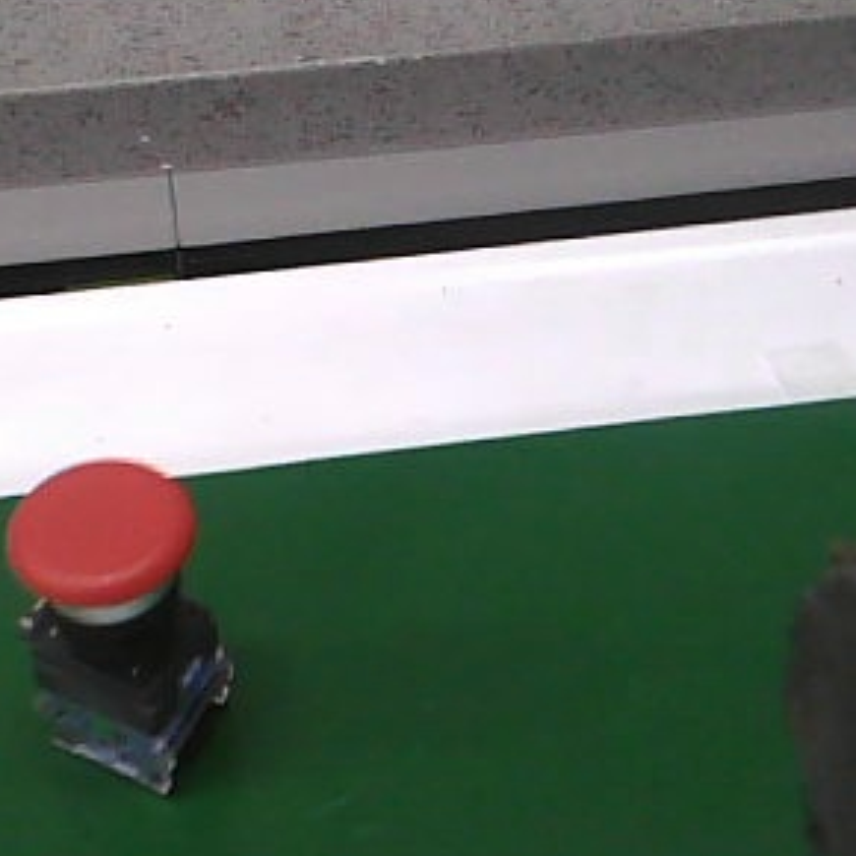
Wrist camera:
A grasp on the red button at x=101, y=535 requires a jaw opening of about 4 cm.
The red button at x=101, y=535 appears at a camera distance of 28 cm.
